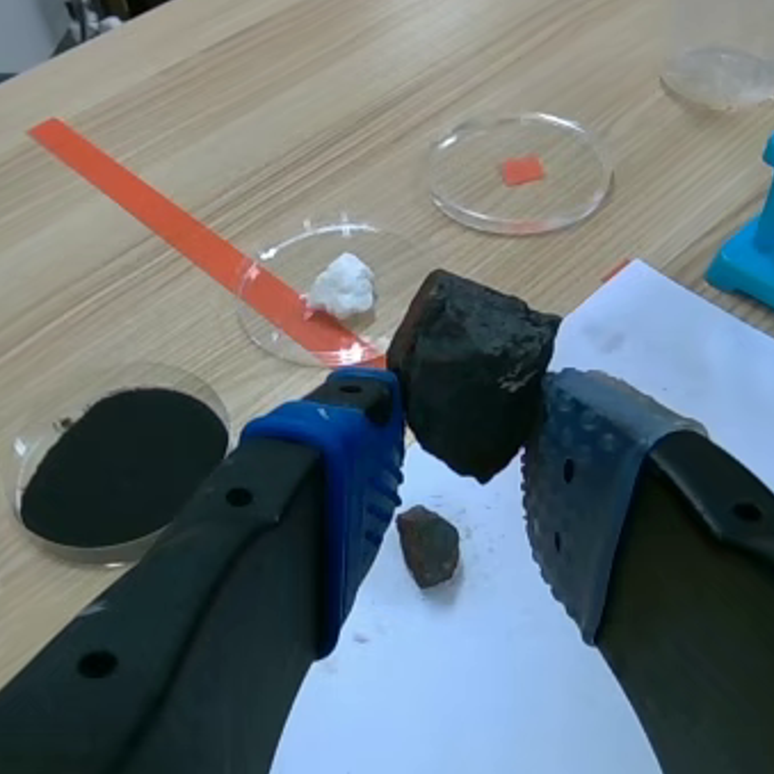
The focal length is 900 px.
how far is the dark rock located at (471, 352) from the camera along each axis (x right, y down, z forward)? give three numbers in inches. (0.6, -0.3, 5.3)
